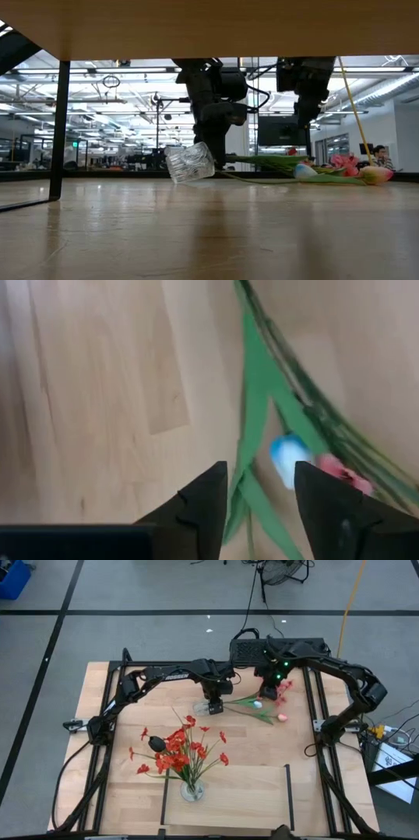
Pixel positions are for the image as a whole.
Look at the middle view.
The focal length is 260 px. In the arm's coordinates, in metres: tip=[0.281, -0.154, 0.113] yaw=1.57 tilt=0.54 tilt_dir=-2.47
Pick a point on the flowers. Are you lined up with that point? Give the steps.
Flowers: pixel (289, 453)
Spot straight below the gripper: (295, 456)
Gap right in the image: about -0.004 m
Gap up in the image: about 0.003 m
Image right, in the arm's axes = (cos(yaw), sin(yaw)) = (cos(1.57), sin(1.57)) = (0.001, 1.000)
Image up, in the arm's axes = (-sin(yaw), cos(yaw)) = (-1.000, 0.001)
Move = gap right * image right + gap up * image up = -0.004 * (0.001, 1.000) + 0.003 * (-1.000, 0.001) = (-0.003, -0.004) m
Target = tip + move = (0.281, -0.154) + (-0.003, -0.004) = (0.278, -0.158) m
Length of the move = sqrt((-0.003)^2 + (-0.004)^2) = 0.005 m
Lined up (within 0.02 m)? 0.005 < 0.02, so yes
